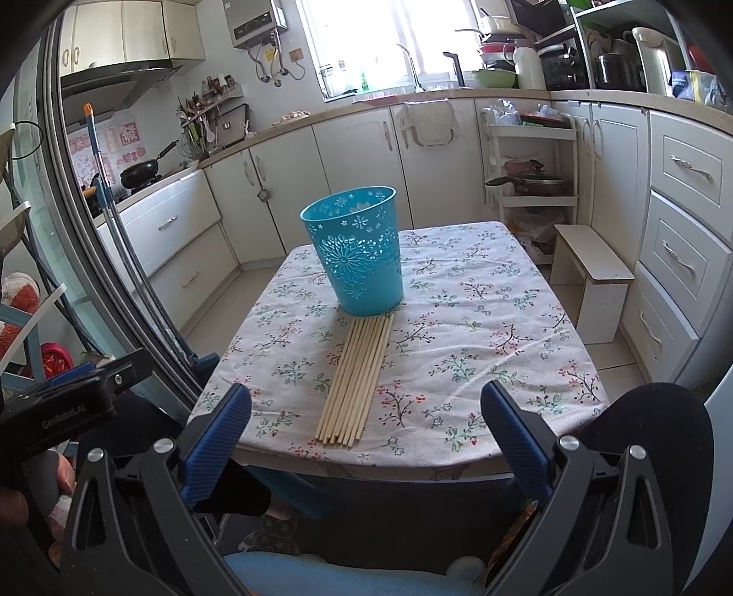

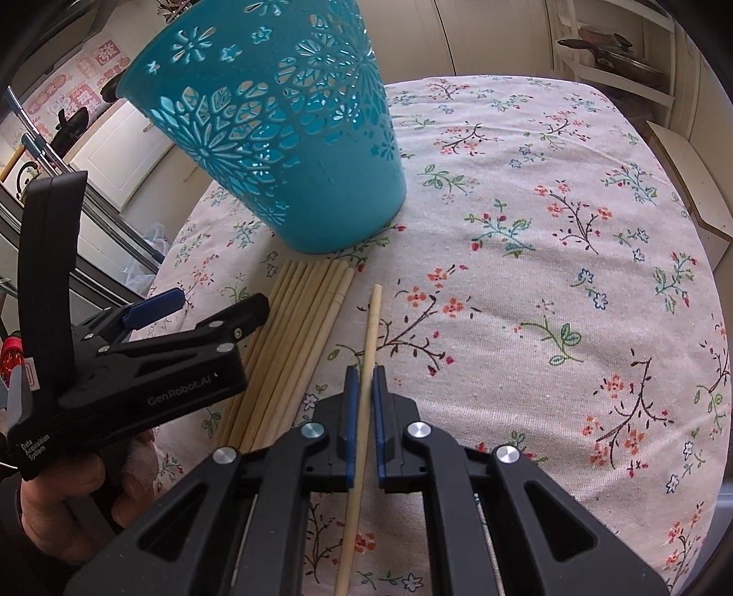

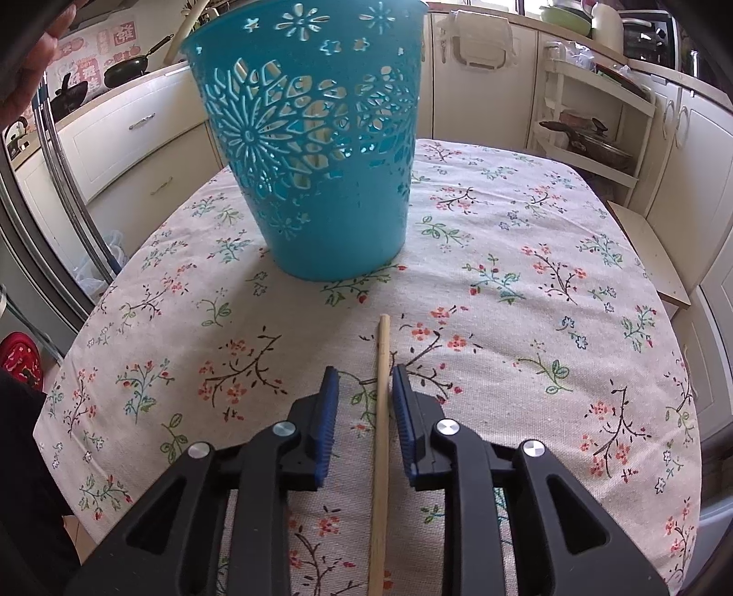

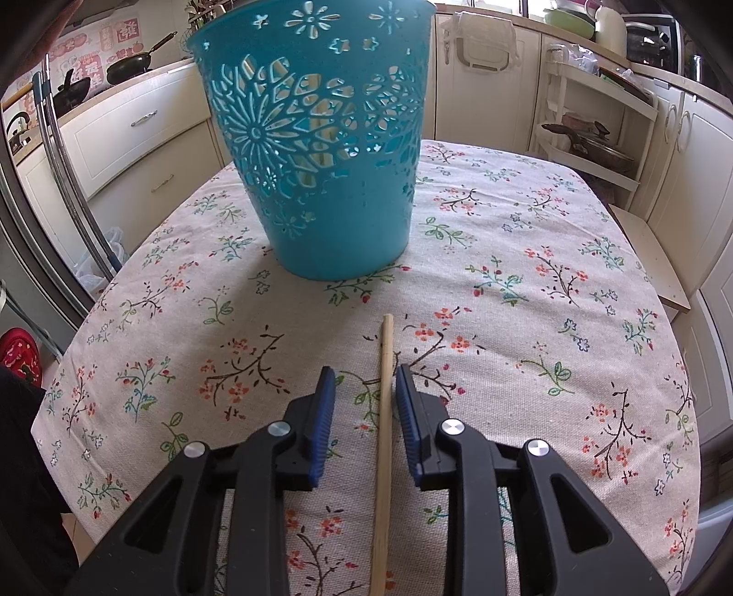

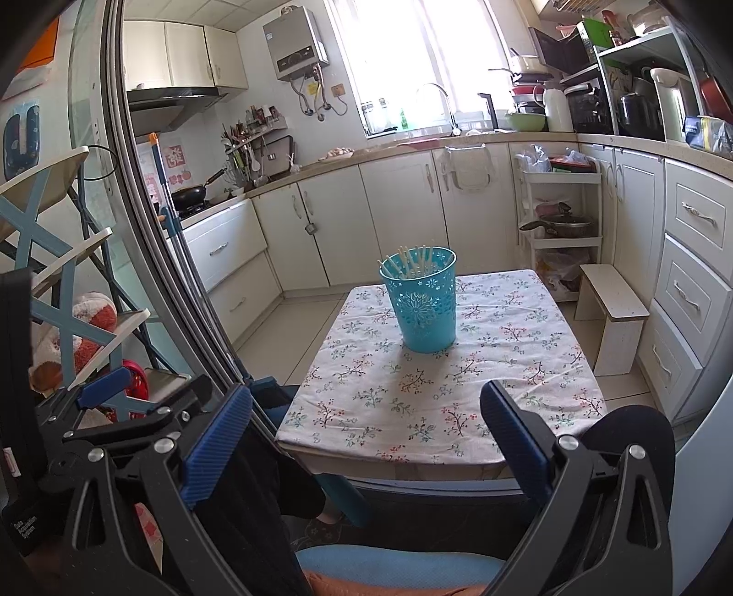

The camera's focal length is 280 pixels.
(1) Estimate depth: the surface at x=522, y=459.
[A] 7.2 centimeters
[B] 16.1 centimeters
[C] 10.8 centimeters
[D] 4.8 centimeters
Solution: A
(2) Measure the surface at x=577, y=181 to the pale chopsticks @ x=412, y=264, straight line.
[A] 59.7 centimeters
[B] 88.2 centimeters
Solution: B
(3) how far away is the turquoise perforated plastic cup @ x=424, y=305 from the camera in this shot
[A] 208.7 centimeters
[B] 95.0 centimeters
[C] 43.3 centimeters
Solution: C
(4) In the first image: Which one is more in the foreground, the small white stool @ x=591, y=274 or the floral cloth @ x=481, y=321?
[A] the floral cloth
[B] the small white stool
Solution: A
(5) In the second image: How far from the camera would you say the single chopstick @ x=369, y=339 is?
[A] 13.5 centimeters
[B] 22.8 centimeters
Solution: A
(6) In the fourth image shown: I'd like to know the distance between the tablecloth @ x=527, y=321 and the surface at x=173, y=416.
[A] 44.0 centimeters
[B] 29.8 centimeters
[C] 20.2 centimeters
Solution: C
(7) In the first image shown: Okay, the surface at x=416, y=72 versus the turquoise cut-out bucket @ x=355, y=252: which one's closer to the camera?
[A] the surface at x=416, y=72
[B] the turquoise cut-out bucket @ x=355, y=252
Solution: B
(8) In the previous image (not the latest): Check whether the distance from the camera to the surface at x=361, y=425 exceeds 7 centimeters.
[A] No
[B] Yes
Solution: B
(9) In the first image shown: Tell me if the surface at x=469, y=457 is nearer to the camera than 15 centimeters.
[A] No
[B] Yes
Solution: A
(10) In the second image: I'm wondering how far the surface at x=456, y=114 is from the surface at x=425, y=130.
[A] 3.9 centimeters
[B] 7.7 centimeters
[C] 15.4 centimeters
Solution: A
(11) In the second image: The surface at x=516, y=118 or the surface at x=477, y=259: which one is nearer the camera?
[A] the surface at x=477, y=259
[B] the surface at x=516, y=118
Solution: A
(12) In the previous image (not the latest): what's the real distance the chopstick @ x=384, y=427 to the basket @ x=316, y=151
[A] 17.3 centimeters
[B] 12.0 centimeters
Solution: B
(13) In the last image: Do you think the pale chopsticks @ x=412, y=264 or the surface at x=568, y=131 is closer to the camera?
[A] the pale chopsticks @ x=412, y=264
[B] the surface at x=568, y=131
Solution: A
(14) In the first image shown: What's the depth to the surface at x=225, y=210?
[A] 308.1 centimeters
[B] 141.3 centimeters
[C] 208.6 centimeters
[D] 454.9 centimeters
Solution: B
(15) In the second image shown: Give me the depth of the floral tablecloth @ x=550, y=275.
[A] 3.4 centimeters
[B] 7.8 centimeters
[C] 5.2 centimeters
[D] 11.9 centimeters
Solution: D
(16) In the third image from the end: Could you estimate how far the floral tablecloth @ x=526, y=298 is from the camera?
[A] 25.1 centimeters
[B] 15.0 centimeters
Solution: B
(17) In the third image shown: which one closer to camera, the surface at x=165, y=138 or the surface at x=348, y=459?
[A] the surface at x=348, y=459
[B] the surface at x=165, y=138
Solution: A
